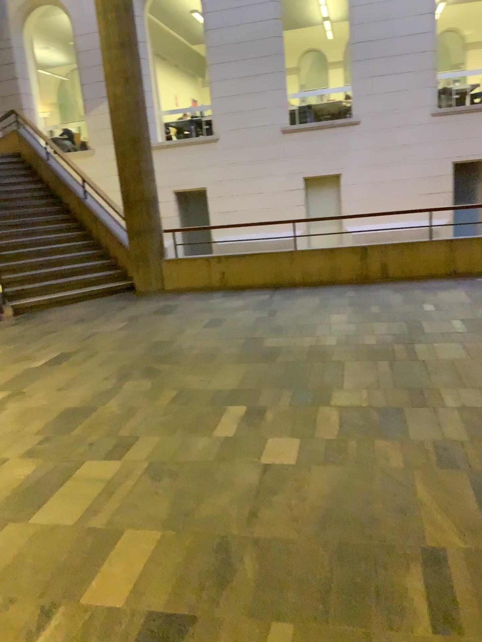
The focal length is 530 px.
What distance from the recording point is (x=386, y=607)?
1852 millimetres

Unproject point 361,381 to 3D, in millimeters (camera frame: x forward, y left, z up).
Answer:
(3887, -885, -490)

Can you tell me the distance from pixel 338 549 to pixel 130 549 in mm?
875

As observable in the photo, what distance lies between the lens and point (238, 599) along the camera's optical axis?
1.95 m

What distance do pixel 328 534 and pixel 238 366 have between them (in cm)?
227

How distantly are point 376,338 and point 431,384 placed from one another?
1.12m

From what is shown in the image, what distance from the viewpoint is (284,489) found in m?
2.62

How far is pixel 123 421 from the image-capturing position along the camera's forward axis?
11.8 ft

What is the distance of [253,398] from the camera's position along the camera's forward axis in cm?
377

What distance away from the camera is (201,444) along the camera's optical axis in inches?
125

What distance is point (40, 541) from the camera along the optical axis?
7.83 feet

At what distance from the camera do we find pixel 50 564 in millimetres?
2230

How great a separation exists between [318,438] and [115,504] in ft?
3.90

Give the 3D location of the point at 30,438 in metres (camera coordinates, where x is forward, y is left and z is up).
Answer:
(3.44, 1.35, -0.81)

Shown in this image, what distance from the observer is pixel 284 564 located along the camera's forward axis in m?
2.11

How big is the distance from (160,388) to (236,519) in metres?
1.83

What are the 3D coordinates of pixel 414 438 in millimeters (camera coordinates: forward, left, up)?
(2980, -972, -697)

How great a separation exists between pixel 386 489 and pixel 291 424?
0.88 metres
